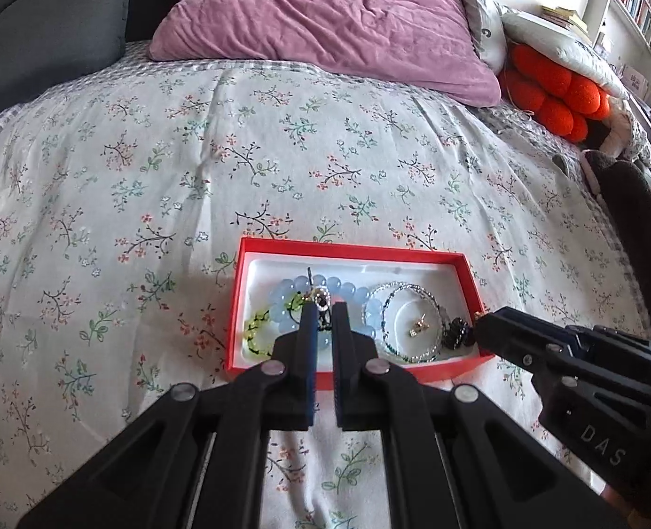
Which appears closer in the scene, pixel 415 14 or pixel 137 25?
pixel 415 14

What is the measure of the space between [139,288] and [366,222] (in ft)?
0.72

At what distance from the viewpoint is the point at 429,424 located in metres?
0.06

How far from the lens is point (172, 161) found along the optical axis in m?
0.28

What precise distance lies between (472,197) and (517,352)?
29.0 centimetres

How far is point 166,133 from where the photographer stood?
0.906 feet

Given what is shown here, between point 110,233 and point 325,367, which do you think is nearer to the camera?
point 325,367

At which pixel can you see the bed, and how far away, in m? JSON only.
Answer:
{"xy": [288, 154], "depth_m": 0.302}

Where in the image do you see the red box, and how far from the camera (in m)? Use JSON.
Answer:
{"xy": [349, 252], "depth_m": 0.209}

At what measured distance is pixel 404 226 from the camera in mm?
290

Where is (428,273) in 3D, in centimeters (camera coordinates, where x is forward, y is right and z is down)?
(22.3, 8.3, 0.9)

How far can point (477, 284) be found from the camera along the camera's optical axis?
0.903ft

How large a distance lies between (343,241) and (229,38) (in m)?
0.45

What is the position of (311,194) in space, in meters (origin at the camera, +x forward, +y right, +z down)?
(0.290, -0.014, -0.072)

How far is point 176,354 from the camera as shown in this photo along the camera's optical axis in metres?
0.18

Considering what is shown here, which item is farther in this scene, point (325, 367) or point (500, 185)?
point (500, 185)

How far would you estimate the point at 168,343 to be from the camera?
183 millimetres

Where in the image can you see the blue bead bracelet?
[335, 291]

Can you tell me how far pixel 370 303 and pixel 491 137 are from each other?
0.45 metres

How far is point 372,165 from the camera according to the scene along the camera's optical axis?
12.88 inches
